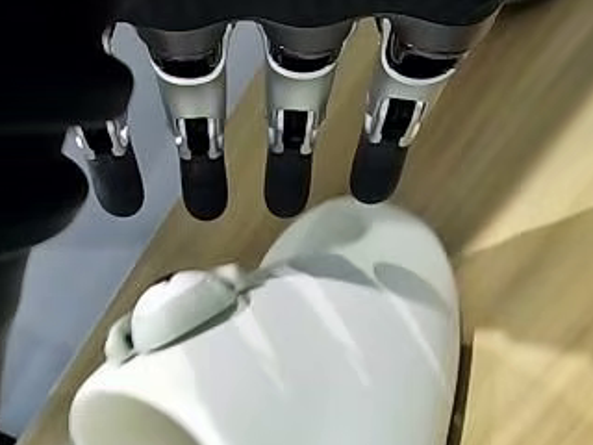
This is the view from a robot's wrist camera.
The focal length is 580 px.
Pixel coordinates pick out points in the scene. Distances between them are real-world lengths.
Q: So how far is the spot at <558, 119> from the spot at <343, 266>? Round it. Spell it out.
A: Nine centimetres
Q: So how far is the spot at <588, 267> from the spot at <286, 180>? Round it. Spell it out.
A: Eight centimetres
Q: So how far is the spot at <423, 227> from the spot at <547, 366>? Round it. Spell it out.
A: Six centimetres
Q: Estimate how far from the lens the spot at <547, 366> is. Round it. Spell it out.
A: Fifteen centimetres
Q: So how far away from us is the spot at <286, 180> in this picture? Round it. Spell it out.
A: Sixteen centimetres
